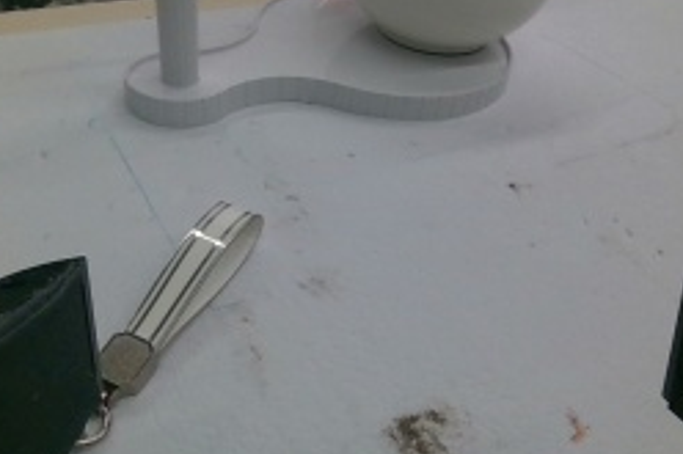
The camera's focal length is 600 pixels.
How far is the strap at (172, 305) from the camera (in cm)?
22.3
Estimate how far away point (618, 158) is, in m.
0.337
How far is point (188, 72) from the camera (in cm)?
31.3
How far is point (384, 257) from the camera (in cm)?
25.6
